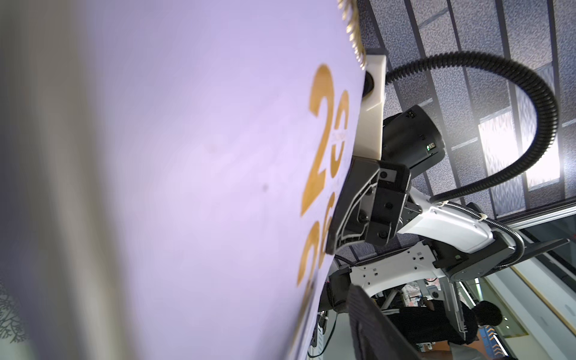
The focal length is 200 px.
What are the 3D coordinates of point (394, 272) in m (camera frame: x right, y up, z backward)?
(0.241, -0.204, -0.471)

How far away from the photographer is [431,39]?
54.6cm

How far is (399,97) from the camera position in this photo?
0.617 metres

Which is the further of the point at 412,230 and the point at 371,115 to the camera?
the point at 412,230

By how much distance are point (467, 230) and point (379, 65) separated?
31.9cm

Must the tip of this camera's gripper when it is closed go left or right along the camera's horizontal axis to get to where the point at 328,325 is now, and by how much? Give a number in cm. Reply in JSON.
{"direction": "right", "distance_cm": 10.1}

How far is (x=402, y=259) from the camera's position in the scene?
474mm

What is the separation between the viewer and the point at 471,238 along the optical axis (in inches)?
13.01

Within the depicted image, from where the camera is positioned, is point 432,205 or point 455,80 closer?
point 432,205

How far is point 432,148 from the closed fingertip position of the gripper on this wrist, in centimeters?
21.6

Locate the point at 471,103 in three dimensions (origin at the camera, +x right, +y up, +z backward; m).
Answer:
(0.529, 0.206, -0.592)

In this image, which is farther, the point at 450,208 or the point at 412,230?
the point at 450,208

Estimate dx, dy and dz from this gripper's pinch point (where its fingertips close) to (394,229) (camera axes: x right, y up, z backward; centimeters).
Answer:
(9.3, 0.7, -8.7)

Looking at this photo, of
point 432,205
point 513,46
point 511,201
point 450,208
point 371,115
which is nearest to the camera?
point 371,115

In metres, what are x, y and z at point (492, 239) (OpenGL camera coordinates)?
(0.334, -0.094, -0.335)

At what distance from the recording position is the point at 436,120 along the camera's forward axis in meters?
0.624

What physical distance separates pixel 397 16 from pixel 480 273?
596mm

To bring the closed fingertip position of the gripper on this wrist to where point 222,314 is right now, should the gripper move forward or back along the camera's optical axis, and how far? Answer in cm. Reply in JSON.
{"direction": "back", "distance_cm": 5.2}

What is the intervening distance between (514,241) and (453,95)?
431 millimetres

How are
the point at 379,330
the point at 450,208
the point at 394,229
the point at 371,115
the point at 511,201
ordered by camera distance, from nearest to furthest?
the point at 379,330
the point at 371,115
the point at 394,229
the point at 450,208
the point at 511,201

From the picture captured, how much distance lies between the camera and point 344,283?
543 mm

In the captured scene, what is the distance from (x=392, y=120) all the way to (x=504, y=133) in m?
0.643

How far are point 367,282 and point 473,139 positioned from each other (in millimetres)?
536

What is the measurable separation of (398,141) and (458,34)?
54.3cm

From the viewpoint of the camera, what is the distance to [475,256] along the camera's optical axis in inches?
14.12

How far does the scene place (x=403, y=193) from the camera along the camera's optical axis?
17.6 centimetres

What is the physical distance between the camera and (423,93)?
1.968 feet
